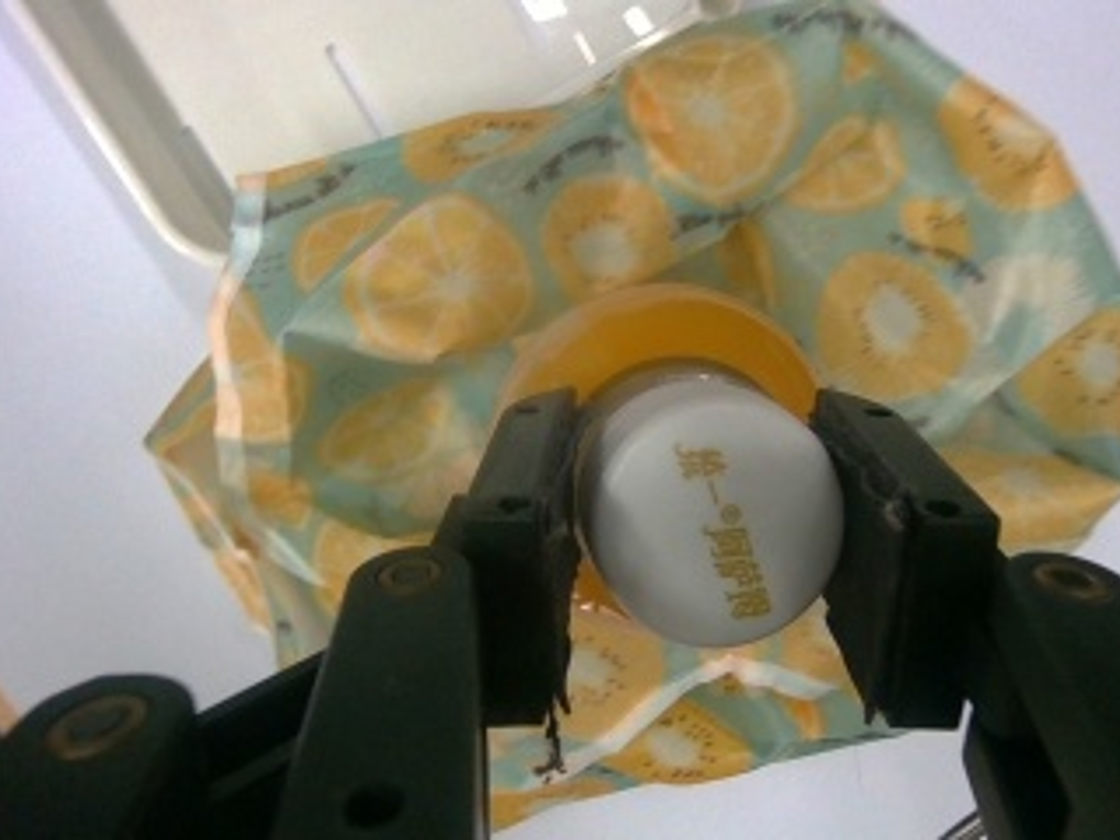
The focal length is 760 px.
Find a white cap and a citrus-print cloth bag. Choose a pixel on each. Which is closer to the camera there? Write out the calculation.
White cap: pixel (712, 533), depth ≈ 8.9 cm
Citrus-print cloth bag: pixel (456, 278), depth ≈ 18.8 cm
Depths: 8.9 < 18.8
Answer: white cap
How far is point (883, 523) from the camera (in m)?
0.08
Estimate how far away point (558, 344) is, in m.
0.13
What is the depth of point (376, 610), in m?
0.07
